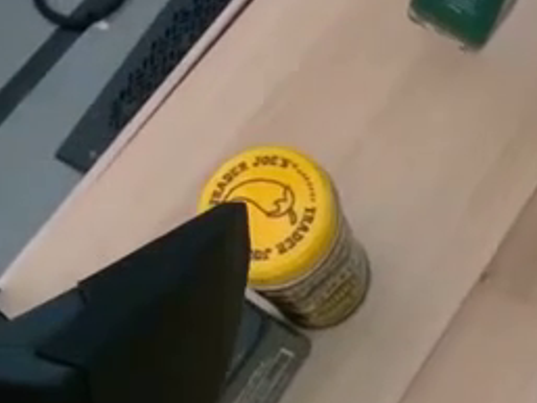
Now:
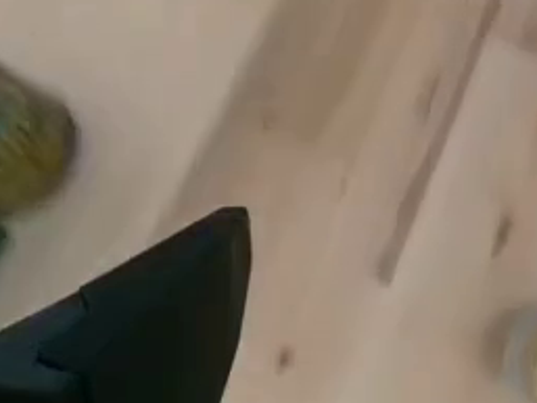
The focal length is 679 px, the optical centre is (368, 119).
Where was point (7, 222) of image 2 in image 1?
[312, 335]
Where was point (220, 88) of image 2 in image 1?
[481, 253]
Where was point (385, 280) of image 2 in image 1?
out of view
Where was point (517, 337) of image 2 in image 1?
out of view
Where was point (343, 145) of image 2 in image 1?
out of view
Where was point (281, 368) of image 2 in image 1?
out of view
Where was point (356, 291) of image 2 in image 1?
out of view
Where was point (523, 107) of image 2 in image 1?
out of view
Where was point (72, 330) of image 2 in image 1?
on the gripper
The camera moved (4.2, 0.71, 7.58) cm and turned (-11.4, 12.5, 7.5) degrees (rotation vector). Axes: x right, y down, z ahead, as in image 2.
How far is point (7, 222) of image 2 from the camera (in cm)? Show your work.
In image 1: (312, 335)
Lens distortion: small
Without the rotation = (312, 335) rotated by (11.4, -12.5, -7.5) degrees = (184, 214)
Parallax in x = 184 - 7 = 177 px
Pixels from centre = 184 - 368 = -184 px
Depth = (focal length * move right - pixels from centre * move ahead) / parallax = (679 * 4.2 - (-184) * 7.58) / 177 = (2851.8 - (-1394.72)) / 177 = 4246.52 / 177 = 24.0 cm
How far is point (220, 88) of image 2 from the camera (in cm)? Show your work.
In image 1: (481, 253)
Lens distortion: small
Without the rotation = (481, 253) rotated by (11.4, -12.5, -7.5) degrees = (338, 109)
Parallax in x = 338 - 220 = 118 px
Pixels from centre = 338 - 368 = -30 px
Depth = (focal length * move right - pixels from centre * move ahead) / parallax = (679 * 4.2 - (-30) * 7.58) / 118 = (2851.8 - (-227.4)) / 118 = 3079.2 / 118 = 26.1 cm
